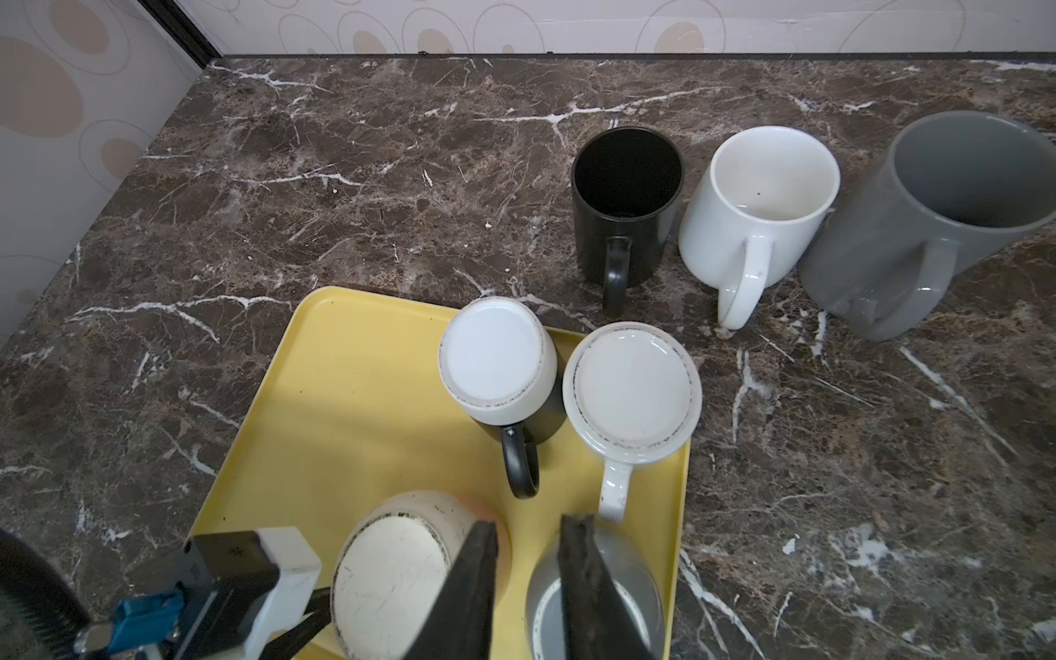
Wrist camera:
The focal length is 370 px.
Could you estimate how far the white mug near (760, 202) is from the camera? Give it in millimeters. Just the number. 327
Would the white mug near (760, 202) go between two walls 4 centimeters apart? Nope
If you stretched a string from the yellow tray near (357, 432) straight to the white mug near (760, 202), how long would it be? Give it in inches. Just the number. 16.0
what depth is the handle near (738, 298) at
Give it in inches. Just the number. 10.2
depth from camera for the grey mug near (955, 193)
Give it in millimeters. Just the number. 241
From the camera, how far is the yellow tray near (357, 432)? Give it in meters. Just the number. 0.328
